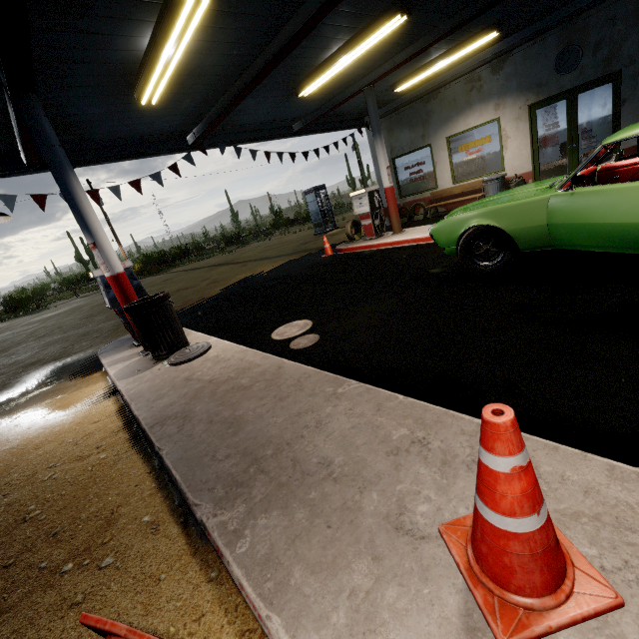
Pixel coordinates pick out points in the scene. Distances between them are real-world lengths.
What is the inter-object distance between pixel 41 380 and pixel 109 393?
2.98m

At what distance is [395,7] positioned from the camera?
17.3 feet

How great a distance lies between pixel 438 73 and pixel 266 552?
41.8ft

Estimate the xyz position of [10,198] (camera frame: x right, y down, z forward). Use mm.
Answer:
(-6309, -2477, 6523)

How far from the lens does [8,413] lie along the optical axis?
5.11 metres

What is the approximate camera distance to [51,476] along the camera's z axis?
9.78ft

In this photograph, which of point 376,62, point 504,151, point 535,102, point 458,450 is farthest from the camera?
point 504,151

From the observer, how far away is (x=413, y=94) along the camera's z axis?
36.0 feet

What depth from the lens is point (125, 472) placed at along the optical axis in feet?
9.19

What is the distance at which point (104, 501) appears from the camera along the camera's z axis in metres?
2.49

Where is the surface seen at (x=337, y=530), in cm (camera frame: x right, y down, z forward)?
(9, 101, 153)

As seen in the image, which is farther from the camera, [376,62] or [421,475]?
[376,62]

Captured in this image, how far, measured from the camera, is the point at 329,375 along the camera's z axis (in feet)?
9.59

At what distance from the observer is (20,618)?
1741 millimetres

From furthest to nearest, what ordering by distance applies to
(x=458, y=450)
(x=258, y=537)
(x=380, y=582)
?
(x=458, y=450), (x=258, y=537), (x=380, y=582)

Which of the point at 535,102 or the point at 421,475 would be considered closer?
the point at 421,475

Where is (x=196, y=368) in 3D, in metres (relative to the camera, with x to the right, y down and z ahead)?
(-1.57, 0.63, 4.07)

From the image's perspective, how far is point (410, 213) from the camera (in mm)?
12578

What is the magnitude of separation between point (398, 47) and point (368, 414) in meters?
8.35

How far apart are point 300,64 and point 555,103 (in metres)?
7.26

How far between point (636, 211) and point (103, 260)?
6556 millimetres

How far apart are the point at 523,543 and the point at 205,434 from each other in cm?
227

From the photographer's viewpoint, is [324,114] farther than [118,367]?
Yes
